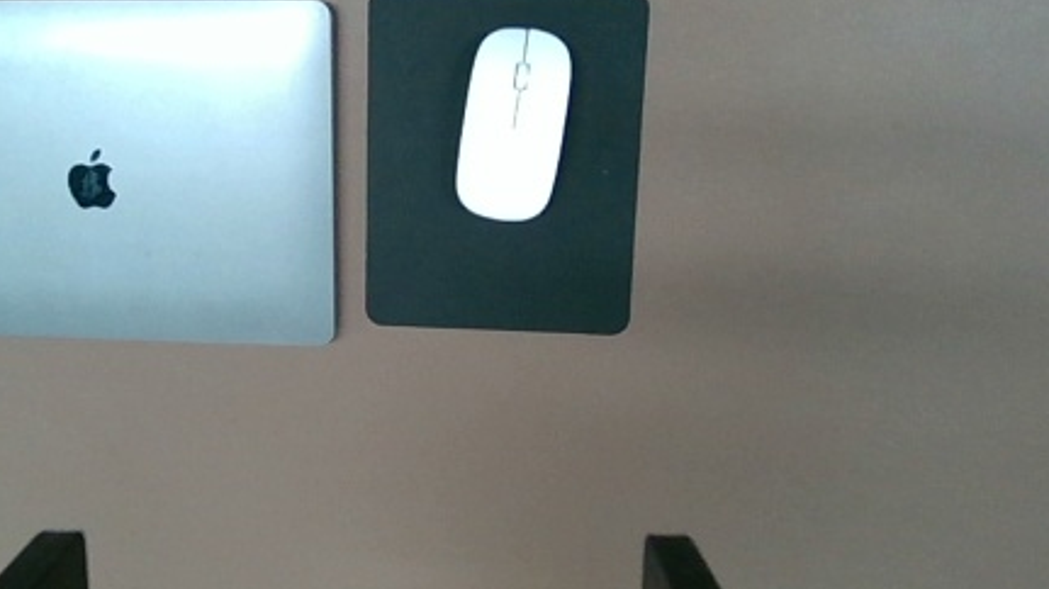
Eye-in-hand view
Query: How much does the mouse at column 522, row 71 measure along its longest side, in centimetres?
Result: 11.3
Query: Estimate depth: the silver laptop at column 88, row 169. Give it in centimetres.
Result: 58.2
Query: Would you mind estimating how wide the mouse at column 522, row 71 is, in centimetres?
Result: 5.8
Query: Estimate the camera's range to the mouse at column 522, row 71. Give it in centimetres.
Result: 54.2
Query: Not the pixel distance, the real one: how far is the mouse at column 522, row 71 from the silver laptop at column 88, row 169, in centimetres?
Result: 27.2
